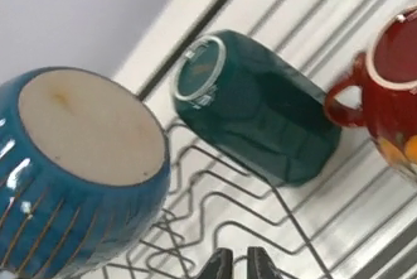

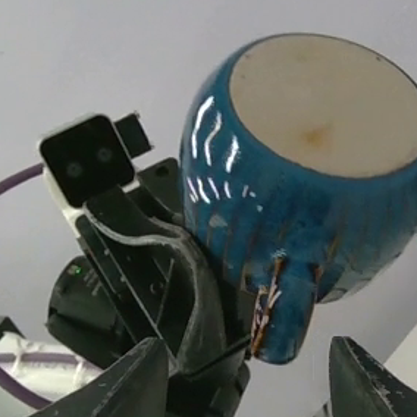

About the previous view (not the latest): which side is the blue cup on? left
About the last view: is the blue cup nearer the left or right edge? right
